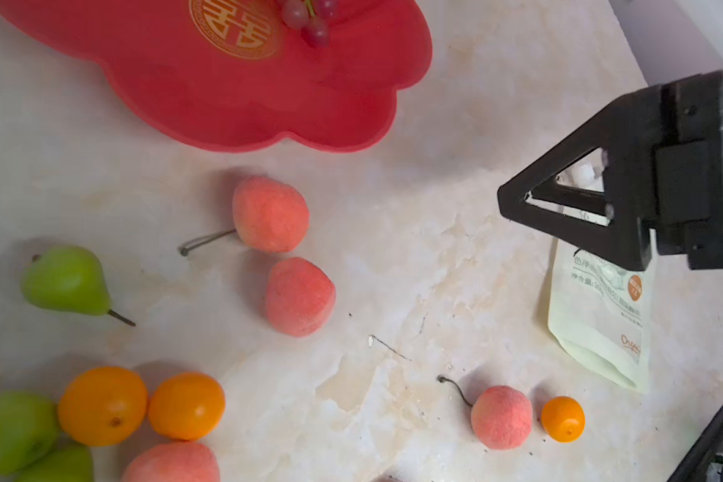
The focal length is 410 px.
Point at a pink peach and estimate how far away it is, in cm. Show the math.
Pixel: (501, 413)
Opposite edges: (471, 417), (531, 417)
Size in the image = 531 − 471 = 60 px
Real size ≈ 4.1 cm
Depth = focal length × real size / size in the image = 410 × 4.1 / 60 = 28.0 cm
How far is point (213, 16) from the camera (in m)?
0.28
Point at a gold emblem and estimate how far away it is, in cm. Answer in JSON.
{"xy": [232, 15], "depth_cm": 28.3}
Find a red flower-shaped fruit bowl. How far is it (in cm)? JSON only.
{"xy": [166, 10], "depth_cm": 26.1}
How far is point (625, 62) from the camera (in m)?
0.55
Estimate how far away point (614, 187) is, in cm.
17.4
